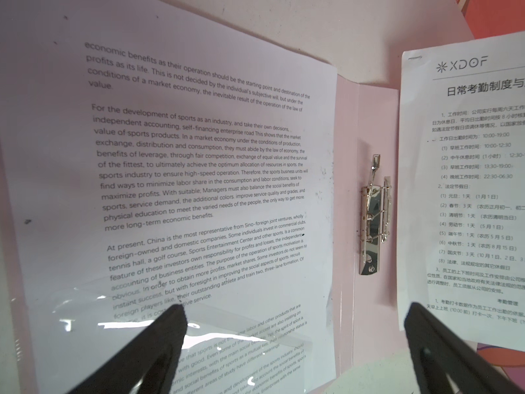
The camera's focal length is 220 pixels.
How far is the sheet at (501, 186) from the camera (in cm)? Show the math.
Physical span ≈ 31.8 cm
Edge pixels: (501, 36), (501, 345)
Span in pixels = 345 - 36 = 309 px
Distance from the camera = focal length × physical span / span in pixels = 220 × 31.8 / 309 = 22.6 cm
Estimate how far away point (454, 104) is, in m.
0.26
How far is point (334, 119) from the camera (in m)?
0.22
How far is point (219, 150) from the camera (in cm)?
15.9
